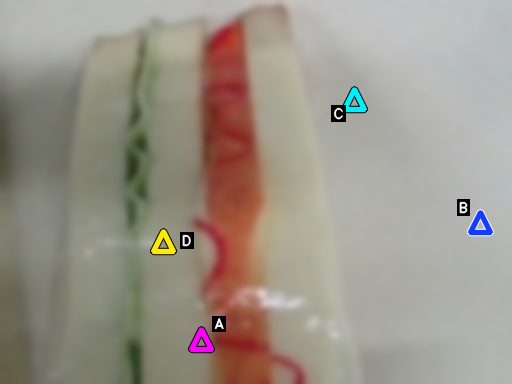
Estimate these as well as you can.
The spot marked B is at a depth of 19.0 cm.
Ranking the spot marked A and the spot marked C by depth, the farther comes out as the spot marked C.
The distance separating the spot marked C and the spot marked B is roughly 4.6 cm.
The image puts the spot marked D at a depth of 14.0 cm.
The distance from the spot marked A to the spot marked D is 2.1 cm.
